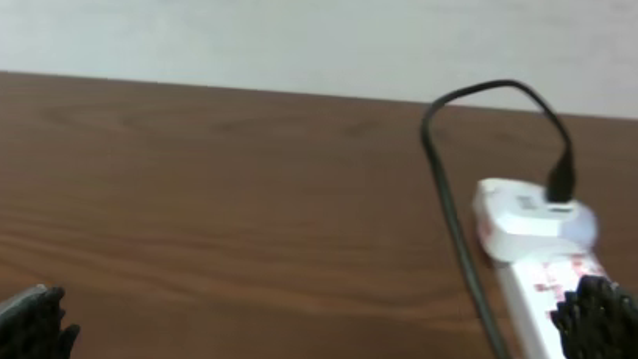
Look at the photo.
From the camera, how far is pixel x=404, y=286 in centimeters? Round it.
Answer:
35
From the camera, how far is pixel x=493, y=78 in centimeters? Round it.
Answer:
59
From the camera, how far is pixel x=46, y=175 in centimeters? Round it.
Answer:
44
From the camera, how far is pixel x=448, y=216 in centimeters? Round it.
Answer:
41
From the camera, how far is pixel x=255, y=292 in centimeters? Round it.
Answer:
34
From the camera, how far is pixel x=345, y=152 in centimeters? Round it.
Answer:
50
